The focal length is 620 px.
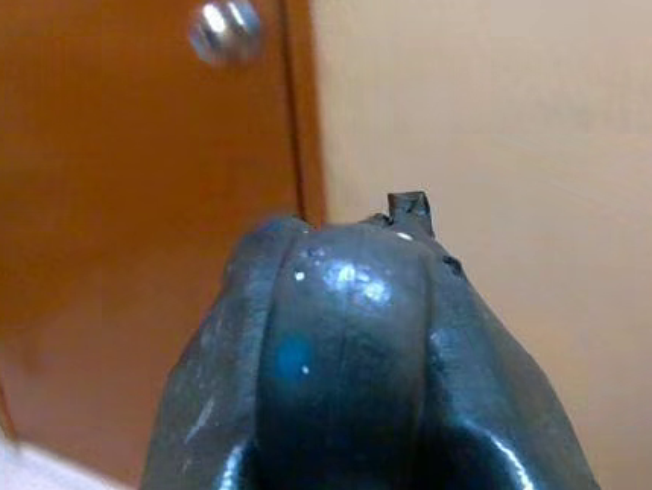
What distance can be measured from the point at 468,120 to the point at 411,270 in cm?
53.1

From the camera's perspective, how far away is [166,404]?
6.7 centimetres

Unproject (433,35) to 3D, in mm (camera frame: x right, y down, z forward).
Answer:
(96, -187, 543)

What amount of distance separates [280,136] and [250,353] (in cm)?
62.7

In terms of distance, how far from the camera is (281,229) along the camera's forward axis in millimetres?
80

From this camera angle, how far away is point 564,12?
0.487 meters

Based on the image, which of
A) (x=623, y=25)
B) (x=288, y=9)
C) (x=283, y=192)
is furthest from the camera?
(x=283, y=192)

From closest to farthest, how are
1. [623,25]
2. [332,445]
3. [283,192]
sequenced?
1. [332,445]
2. [623,25]
3. [283,192]

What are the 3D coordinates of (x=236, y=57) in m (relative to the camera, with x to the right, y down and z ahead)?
(-0.096, -0.201, 0.646)

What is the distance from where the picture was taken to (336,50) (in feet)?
1.955

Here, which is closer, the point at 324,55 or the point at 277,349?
the point at 277,349

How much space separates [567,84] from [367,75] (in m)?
0.183

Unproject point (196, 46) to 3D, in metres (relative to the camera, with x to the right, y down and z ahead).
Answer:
(-0.142, -0.217, 0.657)

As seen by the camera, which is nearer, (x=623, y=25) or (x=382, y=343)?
(x=382, y=343)

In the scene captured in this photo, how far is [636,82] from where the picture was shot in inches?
19.32

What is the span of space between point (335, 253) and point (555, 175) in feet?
1.761

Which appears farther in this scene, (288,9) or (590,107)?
(288,9)

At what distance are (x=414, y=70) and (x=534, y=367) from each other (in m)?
0.532

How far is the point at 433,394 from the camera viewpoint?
62 mm

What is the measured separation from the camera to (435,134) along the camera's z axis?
1.941 feet

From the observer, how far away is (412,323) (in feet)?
0.200

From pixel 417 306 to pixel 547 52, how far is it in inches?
19.92

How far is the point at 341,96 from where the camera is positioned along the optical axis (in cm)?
62.0
